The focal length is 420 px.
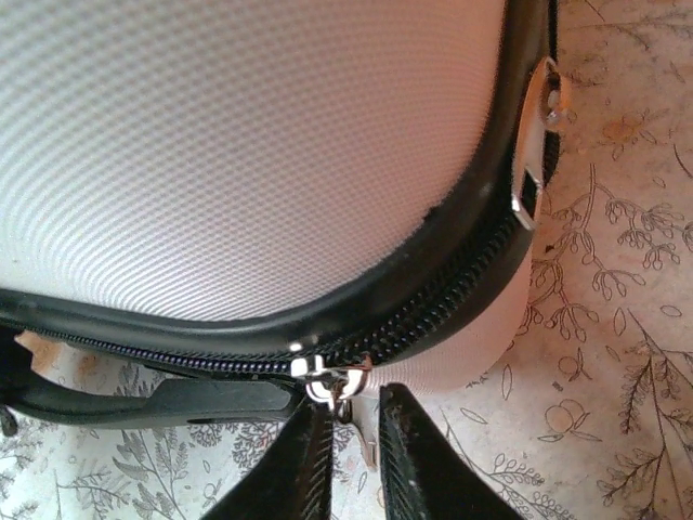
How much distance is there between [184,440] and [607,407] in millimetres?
183

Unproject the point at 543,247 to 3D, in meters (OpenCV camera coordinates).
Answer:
(0.086, -0.007, 0.185)

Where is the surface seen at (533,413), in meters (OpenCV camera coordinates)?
(0.068, 0.055, 0.153)

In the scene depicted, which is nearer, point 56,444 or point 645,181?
point 645,181

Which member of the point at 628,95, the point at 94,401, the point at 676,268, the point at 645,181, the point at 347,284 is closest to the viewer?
the point at 347,284

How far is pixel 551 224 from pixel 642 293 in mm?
46

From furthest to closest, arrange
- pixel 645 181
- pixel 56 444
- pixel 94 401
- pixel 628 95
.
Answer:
1. pixel 56 444
2. pixel 628 95
3. pixel 645 181
4. pixel 94 401

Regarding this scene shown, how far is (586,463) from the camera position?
0.14 m

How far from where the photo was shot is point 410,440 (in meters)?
0.07

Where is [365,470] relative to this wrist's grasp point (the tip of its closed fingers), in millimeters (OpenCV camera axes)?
(5, 49, 69)

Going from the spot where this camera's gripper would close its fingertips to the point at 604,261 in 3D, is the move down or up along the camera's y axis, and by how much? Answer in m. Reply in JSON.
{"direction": "up", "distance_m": 0.033}

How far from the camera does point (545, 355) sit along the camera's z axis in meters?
0.16

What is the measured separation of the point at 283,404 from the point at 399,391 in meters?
0.04

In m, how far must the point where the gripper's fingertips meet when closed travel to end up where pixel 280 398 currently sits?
0.03

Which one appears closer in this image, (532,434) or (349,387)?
(349,387)

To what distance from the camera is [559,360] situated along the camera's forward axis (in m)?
0.16

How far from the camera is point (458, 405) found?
16.4 cm

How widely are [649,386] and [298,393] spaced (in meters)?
0.12

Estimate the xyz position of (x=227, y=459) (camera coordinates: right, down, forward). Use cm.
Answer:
(-5.4, 8.9, 19.0)

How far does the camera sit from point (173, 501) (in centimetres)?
18.9

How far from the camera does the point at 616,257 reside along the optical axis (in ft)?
0.56

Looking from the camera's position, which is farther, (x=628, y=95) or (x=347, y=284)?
(x=628, y=95)

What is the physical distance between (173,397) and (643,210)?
0.640 feet

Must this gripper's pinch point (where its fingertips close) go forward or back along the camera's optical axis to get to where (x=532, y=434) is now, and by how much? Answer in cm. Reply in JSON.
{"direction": "forward", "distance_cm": 5.4}

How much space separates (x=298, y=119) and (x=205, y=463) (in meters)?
0.19

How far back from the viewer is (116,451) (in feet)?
0.71

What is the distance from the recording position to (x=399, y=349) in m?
0.08
